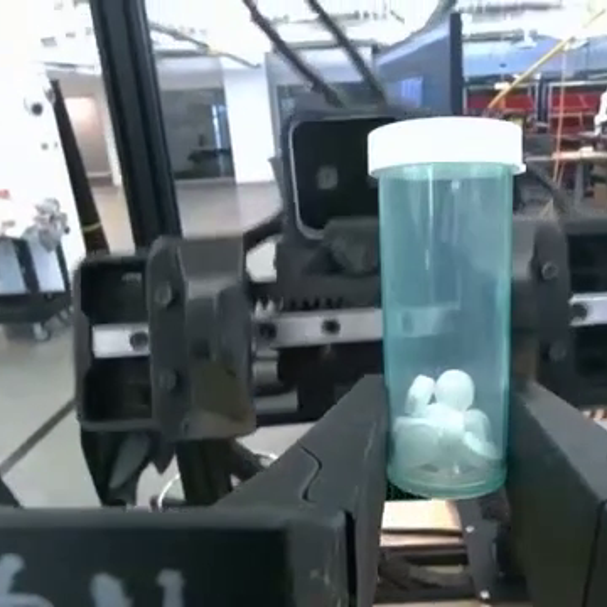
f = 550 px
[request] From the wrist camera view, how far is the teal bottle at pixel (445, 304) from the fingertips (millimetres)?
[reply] 24 millimetres
